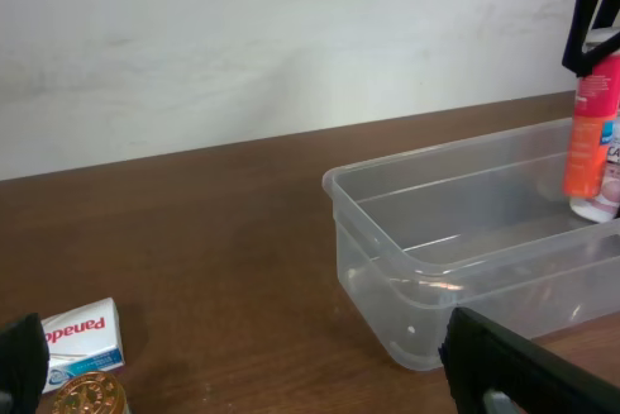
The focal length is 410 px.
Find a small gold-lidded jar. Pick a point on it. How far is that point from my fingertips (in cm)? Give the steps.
Where the fingertips would meet: at (244, 332), depth ≈ 9.5 cm
Small gold-lidded jar: at (91, 394), depth ≈ 22.1 cm
Forward = object depth - fingertip depth = 22.1 - 9.5 = 12.6 cm
Right of the fingertips ≈ -8.4 cm
Down from the fingertips ≈ 7.9 cm
Straight-line distance = √(forward² + right² + down²) = √(12.6² + (-8.4)² + 7.9²) = 17.1 cm
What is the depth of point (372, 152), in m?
0.568
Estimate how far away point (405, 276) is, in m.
0.222
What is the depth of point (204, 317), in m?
0.332
